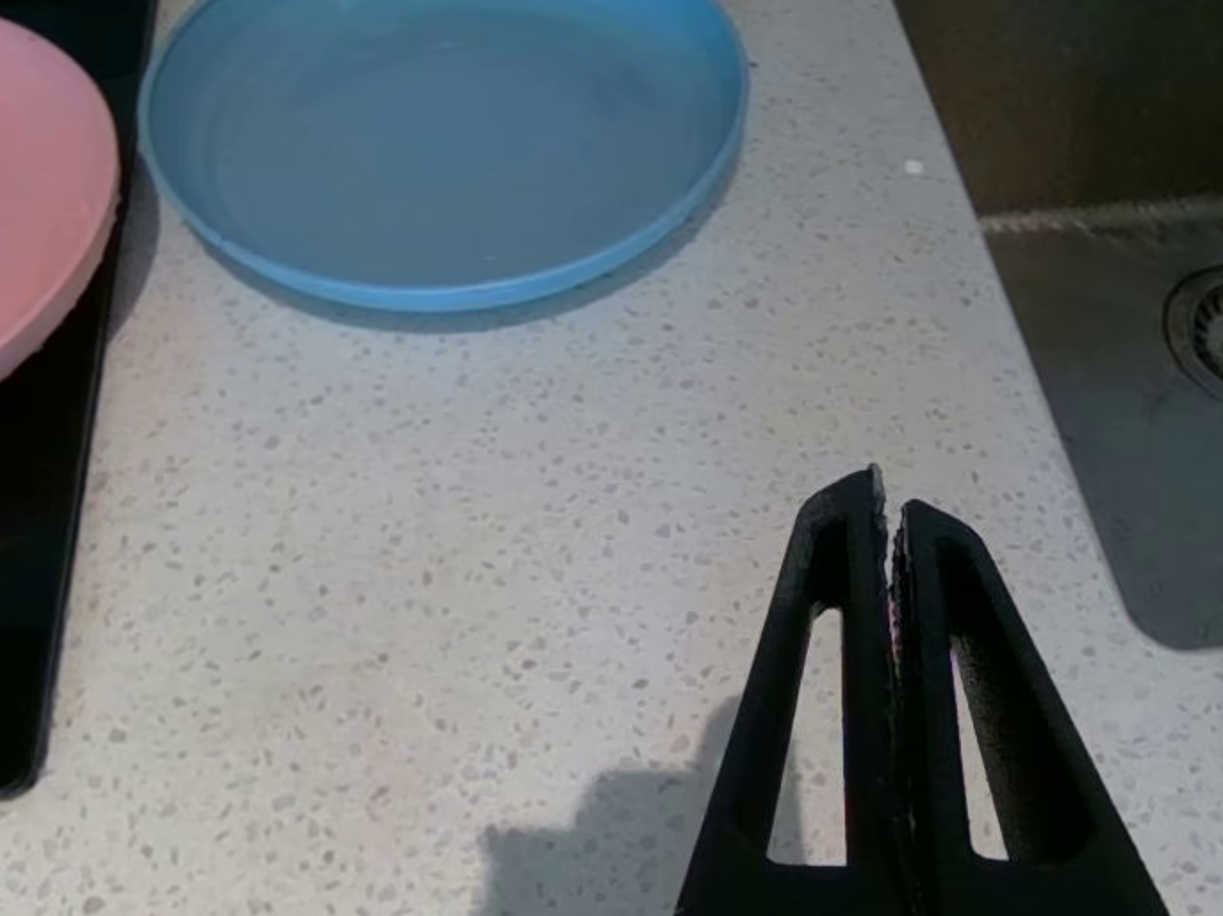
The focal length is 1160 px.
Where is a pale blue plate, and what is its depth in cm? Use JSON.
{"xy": [443, 106], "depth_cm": 40.4}
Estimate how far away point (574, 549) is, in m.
0.313
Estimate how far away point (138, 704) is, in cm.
28.4
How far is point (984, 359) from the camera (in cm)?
36.3
